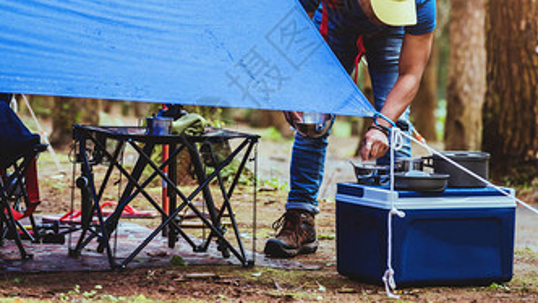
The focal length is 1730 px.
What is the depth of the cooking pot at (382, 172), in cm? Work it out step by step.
Edge pixels: (353, 170), (424, 165)
Physical size ≈ 30.0 cm
Size in pixels = √((424 - 353)² + (170 - 165)²) = 71 px
Depth = focal length × physical size / size in pixels = 1730 × 30.0 / 71 = 731.0 cm
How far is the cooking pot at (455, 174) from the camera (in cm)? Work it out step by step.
Edge pixels: (426, 158), (490, 158)
Physical size ≈ 26.3 cm
Size in pixels = 490 - 426 = 64 px
Depth = focal length × physical size / size in pixels = 1730 × 26.3 / 64 = 710.9 cm
